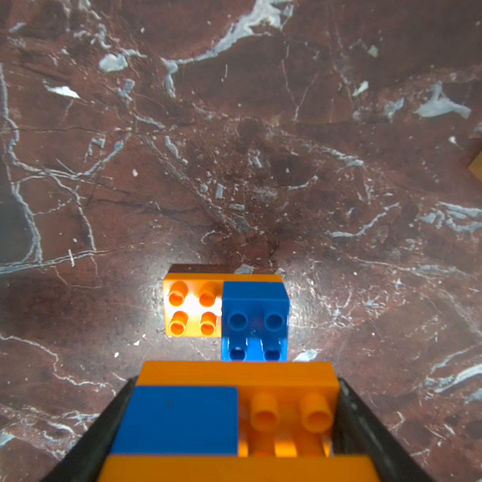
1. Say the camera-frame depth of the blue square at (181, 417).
7.5 centimetres from the camera.
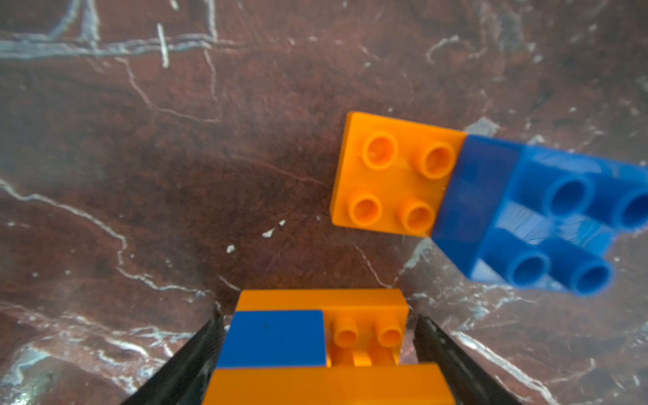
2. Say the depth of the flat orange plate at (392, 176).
6.5 centimetres from the camera.
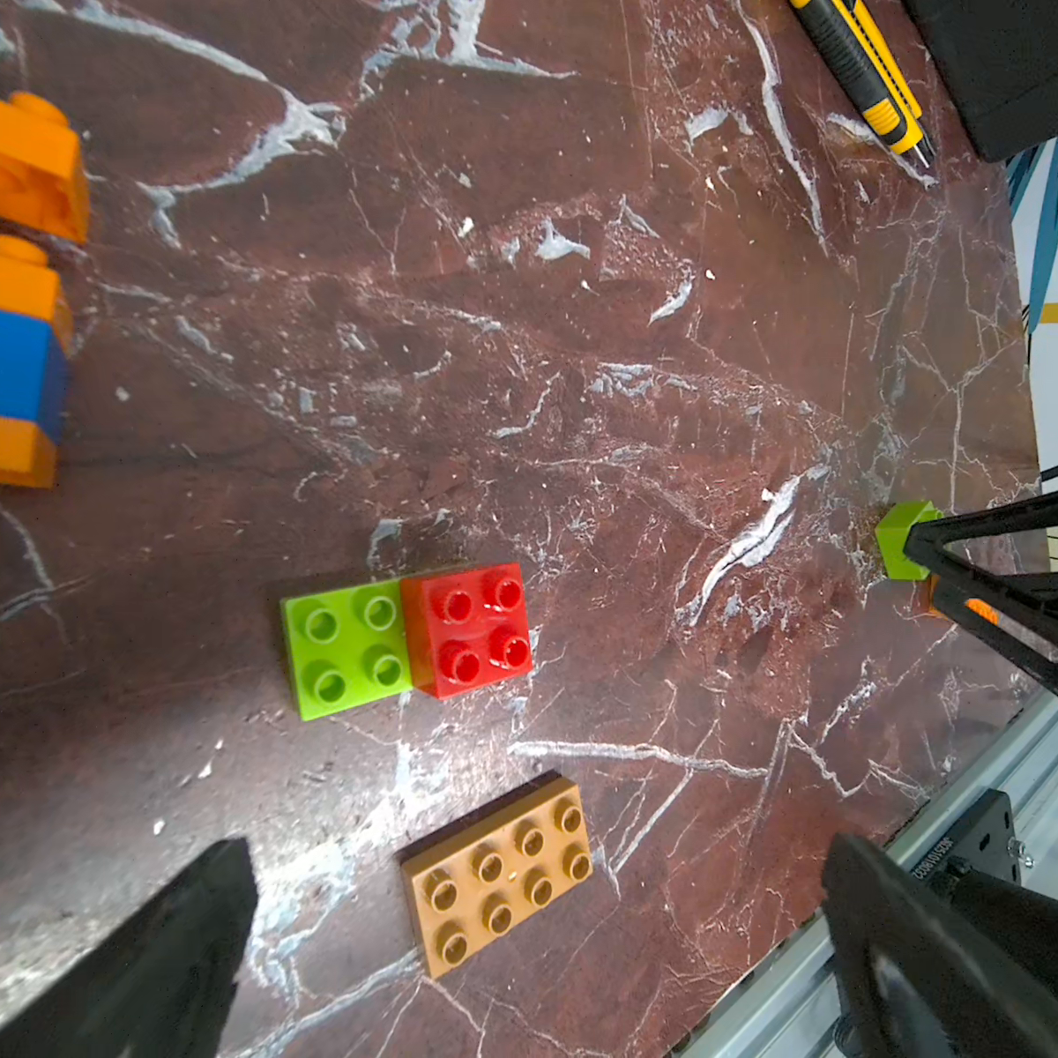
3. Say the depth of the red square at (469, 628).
16.9 centimetres from the camera.
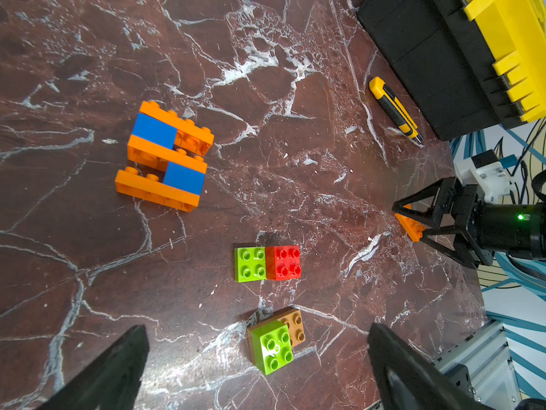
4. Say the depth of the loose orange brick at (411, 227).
39.0 centimetres from the camera.
